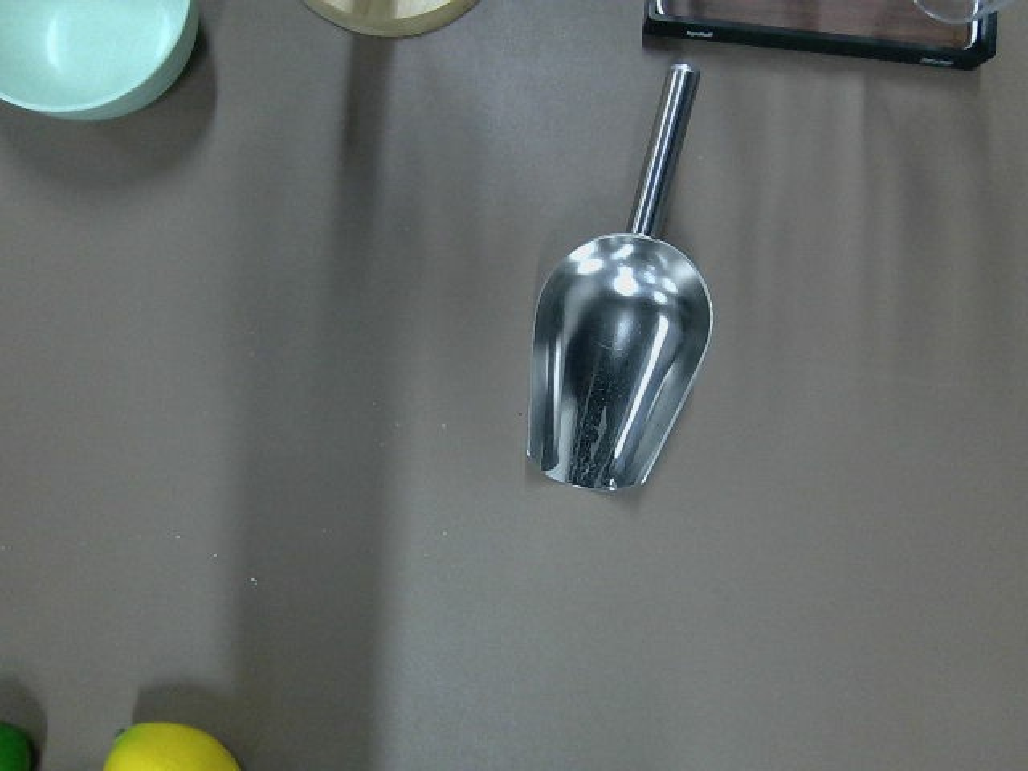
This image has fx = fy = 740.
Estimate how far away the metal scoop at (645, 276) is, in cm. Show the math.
True size ≈ 8.2 cm
Edge pixels: (555, 269), (704, 282)
Apparent size = sqrt((704 - 555)^2 + (282 - 269)^2) = 150 px
Distance = focal length * true size / apparent size = 740 * 8.2 / 150 = 40.5 cm
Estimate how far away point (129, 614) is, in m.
0.433
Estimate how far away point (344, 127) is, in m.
0.451
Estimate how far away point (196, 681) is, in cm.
43.2
